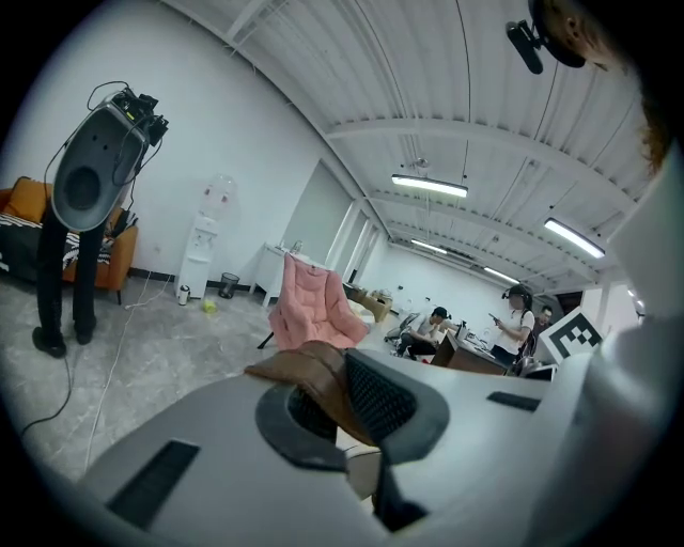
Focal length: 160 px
1. Tell me the distance from the viewpoint to the chair at pixel (x=308, y=306). [feet]
About 4.4 ft.
2. Guess how far the surface at (x=326, y=249) is from the lens. [feet]
About 11.7 ft.
3. please estimate depth for the surface at (x=418, y=340)
[feet]
About 7.2 ft.
4. Give the range difference of the surface at (x=308, y=202) relative to the surface at (x=344, y=330). [feet]
About 4.7 ft.
